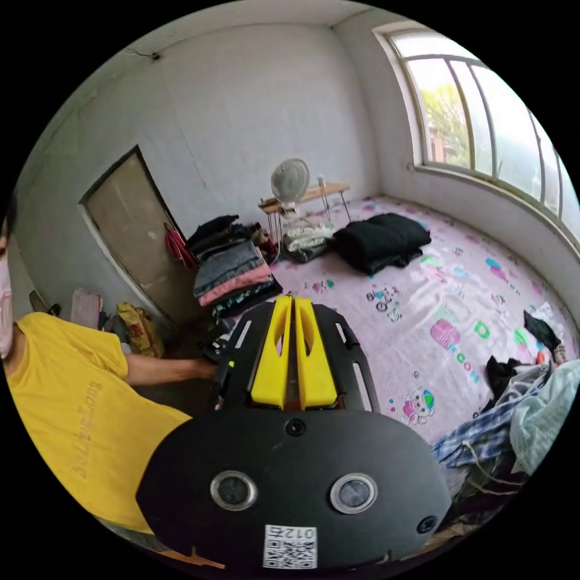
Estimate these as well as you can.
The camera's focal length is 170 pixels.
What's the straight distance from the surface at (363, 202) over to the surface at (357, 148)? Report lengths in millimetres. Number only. 631
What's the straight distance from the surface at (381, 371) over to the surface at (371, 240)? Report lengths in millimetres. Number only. 603
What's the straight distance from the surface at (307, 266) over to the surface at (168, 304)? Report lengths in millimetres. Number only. 1858
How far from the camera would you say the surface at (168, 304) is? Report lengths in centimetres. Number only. 183.7
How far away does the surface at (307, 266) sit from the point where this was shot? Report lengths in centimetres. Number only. 101.5
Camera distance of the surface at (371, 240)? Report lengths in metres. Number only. 0.763
